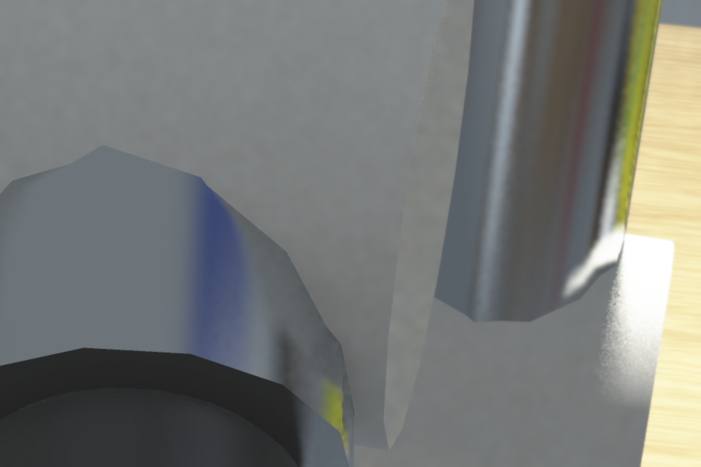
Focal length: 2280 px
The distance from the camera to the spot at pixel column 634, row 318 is 682 mm.
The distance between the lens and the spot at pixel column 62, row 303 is 358 mm.
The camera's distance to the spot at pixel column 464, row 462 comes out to 691 mm.
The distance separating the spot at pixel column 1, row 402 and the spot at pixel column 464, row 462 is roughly 342 mm.
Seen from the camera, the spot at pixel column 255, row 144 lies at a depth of 373 mm.
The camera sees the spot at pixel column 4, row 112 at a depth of 378 mm.
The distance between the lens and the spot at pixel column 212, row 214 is 370 mm.
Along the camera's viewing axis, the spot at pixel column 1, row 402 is 363 mm out.
